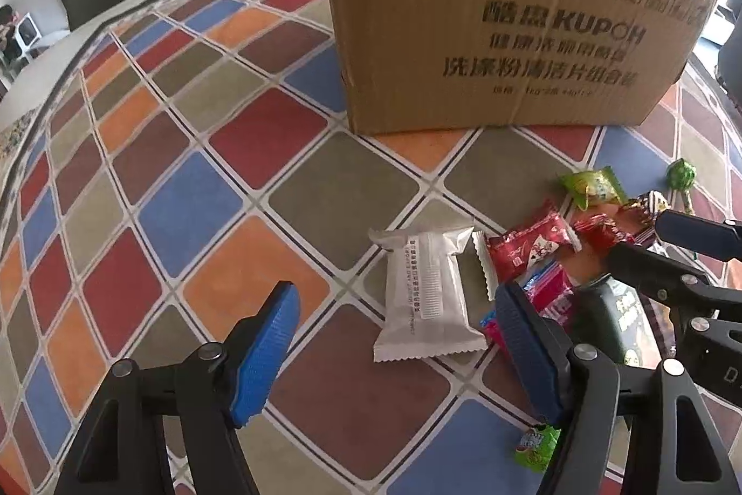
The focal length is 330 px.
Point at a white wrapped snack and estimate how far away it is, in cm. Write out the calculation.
Location: (428, 292)
Edges: (416, 228), (430, 357)
Span in pixels = √((430 − 416)² + (357 − 228)²) = 130 px
Real span ≈ 5.7 cm
Depth = focal length × real span ÷ span in pixels = 330 × 5.7 ÷ 130 = 14.5 cm
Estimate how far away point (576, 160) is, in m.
0.20
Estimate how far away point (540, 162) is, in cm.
19.5
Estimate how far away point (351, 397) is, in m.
0.13
